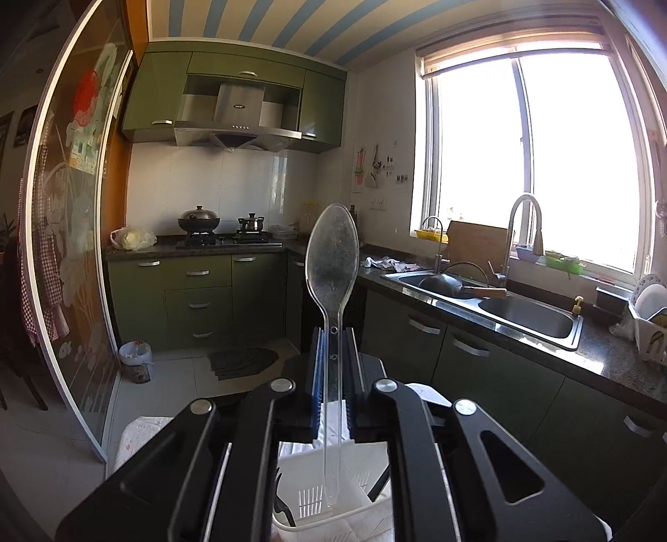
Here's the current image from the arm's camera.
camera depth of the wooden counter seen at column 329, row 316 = Not in view.
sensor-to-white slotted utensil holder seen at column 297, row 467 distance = 6.1 in.
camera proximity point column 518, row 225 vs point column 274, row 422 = Point column 274, row 422.
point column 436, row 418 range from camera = 2.6 in.
